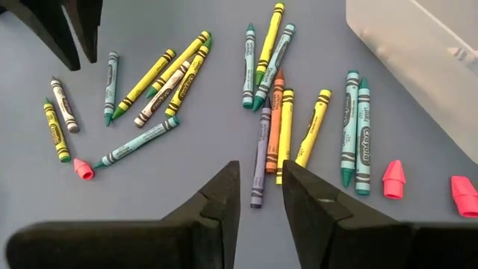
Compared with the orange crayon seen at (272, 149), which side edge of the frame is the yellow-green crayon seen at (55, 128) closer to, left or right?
left

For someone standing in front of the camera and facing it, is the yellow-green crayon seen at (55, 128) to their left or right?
right

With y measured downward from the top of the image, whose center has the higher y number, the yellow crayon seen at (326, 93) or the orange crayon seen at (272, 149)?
the orange crayon

